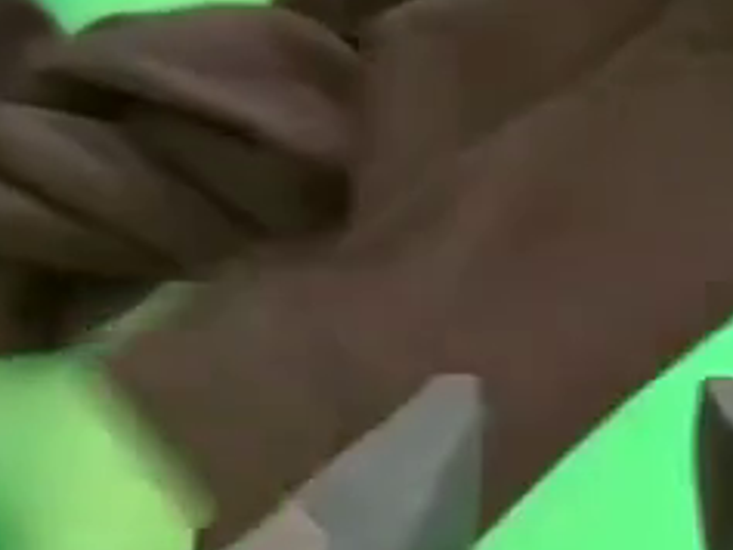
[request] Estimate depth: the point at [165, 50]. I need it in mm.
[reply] 349 millimeters
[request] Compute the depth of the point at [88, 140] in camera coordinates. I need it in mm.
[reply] 345 millimeters
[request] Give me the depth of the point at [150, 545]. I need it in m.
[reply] 0.383 meters
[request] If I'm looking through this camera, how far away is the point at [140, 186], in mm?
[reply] 339 millimeters
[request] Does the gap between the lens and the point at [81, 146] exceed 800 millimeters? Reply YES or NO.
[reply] NO
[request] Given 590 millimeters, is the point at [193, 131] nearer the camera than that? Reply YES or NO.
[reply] YES
